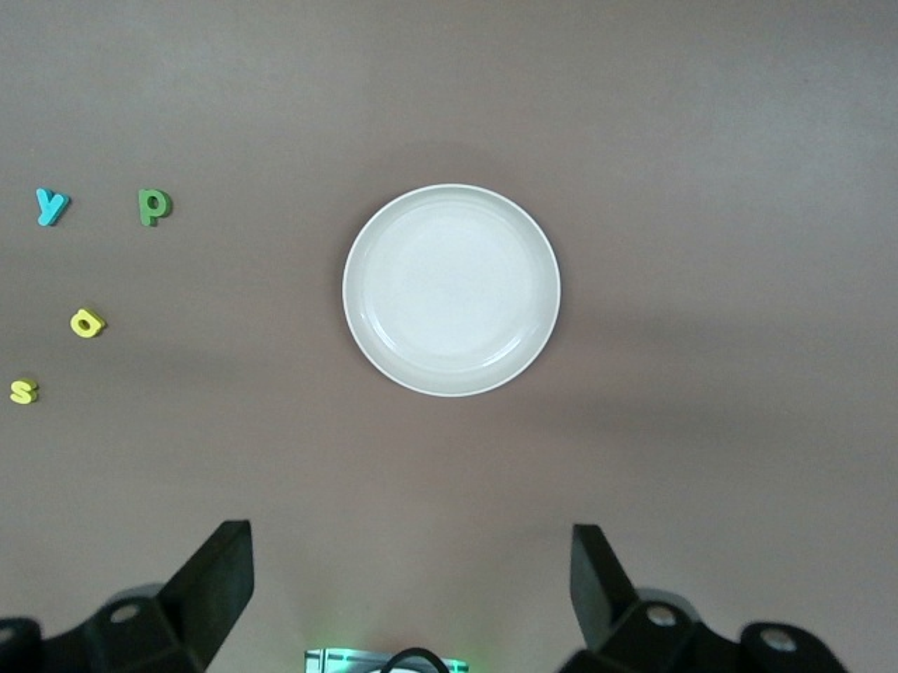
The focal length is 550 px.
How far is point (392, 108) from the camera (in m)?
0.473
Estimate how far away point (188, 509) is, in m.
0.588
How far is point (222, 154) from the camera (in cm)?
48.2
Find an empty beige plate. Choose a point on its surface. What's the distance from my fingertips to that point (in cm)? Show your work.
Where the fingertips would meet: pixel (416, 536), depth ≈ 16.4 cm
Empty beige plate: pixel (452, 292), depth ≈ 51.5 cm
Forward = object depth - fingertip depth = 51.5 - 16.4 = 35.1 cm
Right of the fingertips ≈ 1.1 cm
Down from the fingertips ≈ -10.4 cm
Straight-line distance = sqrt(forward^2 + right^2 + down^2) = sqrt(35.1^2 + 1.1^2 + (-10.4)^2) = 36.6 cm
